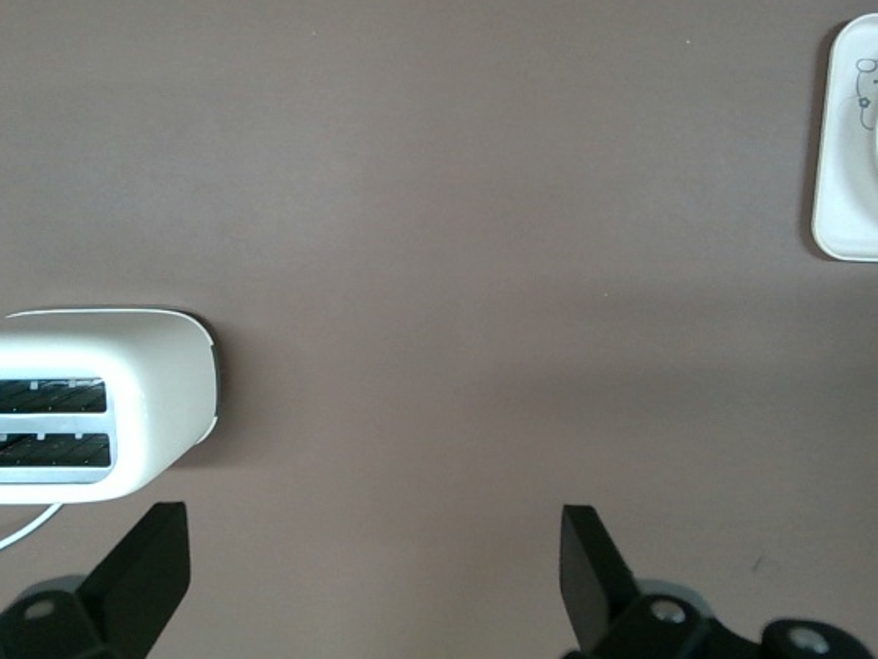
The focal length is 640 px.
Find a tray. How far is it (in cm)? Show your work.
Pixel: (851, 149)
Edges: (872, 15), (872, 260)
Size in the image = 260 − 15 = 245 px
Physical size ≈ 22.3 cm
Distance = focal length × physical size ÷ size in the image = 640 × 22.3 ÷ 245 = 58.3 cm
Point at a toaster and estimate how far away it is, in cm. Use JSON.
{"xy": [41, 419], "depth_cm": 48.6}
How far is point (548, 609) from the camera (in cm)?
63.8
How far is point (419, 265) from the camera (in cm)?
60.7
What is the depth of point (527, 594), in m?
0.637
